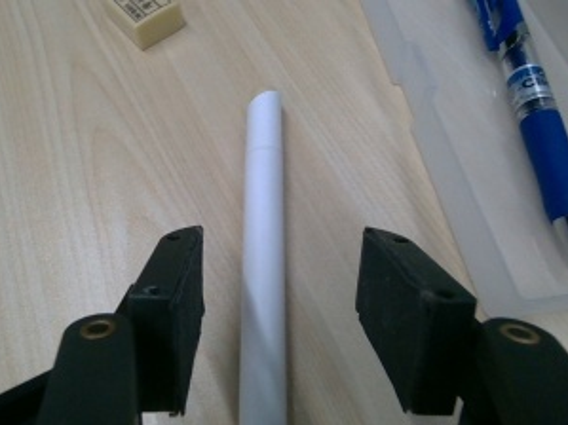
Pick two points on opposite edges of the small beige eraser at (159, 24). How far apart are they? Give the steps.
True size ~ 2.9 cm
Endpoints: (116, 24), (183, 24)
Size in pixels = 183 - 116 = 67 px
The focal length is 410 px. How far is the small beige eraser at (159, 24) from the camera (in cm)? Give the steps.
Depth = focal length * true size / size in pixels = 410 * 2.9 / 67 = 17.7 cm
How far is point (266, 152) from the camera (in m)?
0.139
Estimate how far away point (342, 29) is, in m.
0.176
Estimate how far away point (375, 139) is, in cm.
15.1
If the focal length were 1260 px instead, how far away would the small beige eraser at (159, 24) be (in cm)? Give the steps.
Depth = focal length * true size / size in pixels = 1260 * 2.9 / 67 = 54.5 cm
